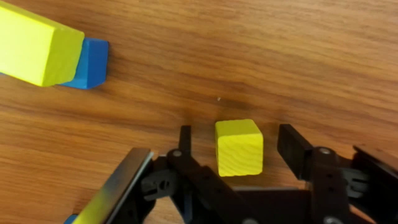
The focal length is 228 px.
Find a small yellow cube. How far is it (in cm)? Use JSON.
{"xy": [240, 152], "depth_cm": 14.4}
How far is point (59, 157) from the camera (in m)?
0.180
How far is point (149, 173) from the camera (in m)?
0.112
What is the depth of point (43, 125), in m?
0.173
